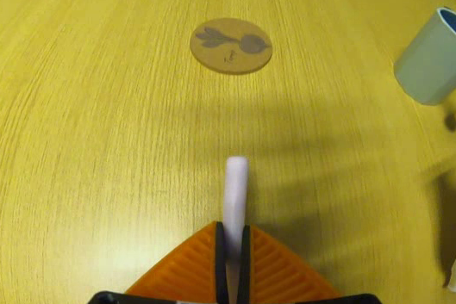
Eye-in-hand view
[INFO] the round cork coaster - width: 8 centimeters
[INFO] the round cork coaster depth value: 27 centimeters
